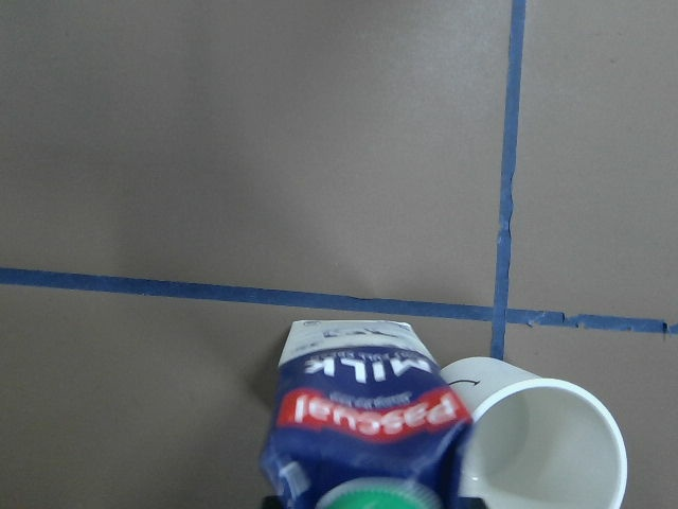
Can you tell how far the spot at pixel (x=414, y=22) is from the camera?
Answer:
332mm
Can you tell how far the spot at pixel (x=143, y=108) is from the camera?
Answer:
307mm
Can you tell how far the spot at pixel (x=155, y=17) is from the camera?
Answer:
309mm
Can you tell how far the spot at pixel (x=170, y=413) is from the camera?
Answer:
306mm
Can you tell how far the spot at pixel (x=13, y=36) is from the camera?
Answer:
297mm
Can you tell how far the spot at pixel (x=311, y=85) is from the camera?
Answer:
322mm
